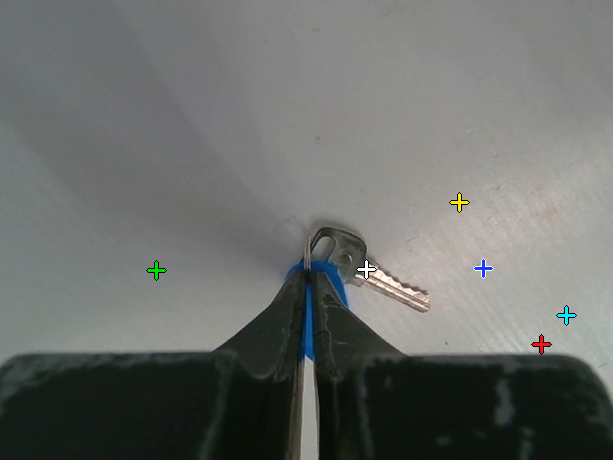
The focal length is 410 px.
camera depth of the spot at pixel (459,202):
14cm.
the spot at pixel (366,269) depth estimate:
15cm.
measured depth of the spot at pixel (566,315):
15cm.
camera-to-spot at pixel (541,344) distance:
16cm.
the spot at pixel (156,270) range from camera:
16cm.
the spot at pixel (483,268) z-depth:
15cm.
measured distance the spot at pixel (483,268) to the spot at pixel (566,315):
4cm.
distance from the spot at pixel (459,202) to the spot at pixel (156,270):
11cm.
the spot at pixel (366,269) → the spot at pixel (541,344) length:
8cm.
